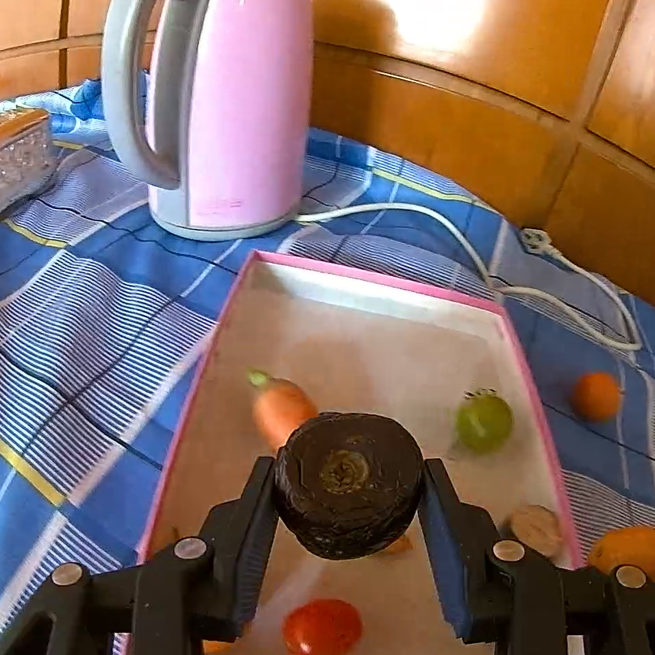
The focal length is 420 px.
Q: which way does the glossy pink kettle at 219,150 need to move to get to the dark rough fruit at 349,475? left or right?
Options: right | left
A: right
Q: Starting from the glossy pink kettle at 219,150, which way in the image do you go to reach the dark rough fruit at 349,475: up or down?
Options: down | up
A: down
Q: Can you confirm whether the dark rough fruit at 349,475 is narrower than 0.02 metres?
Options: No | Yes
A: No
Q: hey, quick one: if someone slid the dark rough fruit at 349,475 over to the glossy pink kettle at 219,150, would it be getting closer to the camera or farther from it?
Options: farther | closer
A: farther
